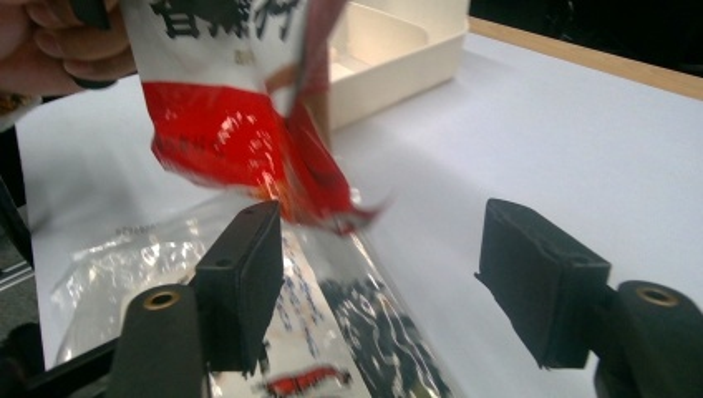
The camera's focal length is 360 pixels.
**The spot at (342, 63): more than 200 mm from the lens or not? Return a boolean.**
True

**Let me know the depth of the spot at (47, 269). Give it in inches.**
~9.3 in

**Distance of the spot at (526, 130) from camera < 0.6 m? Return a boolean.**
True

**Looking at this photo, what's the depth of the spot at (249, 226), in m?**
~0.087 m

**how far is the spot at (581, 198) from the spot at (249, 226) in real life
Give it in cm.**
~24.2 cm

